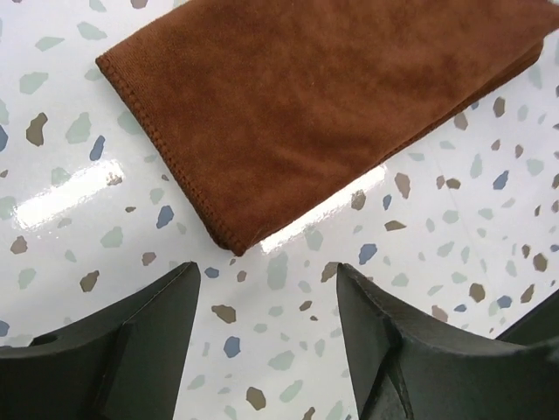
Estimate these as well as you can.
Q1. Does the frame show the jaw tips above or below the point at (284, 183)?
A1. Below

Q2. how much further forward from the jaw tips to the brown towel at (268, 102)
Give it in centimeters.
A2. Roughly 11.5 cm

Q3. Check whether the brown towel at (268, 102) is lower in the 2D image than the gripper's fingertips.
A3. No

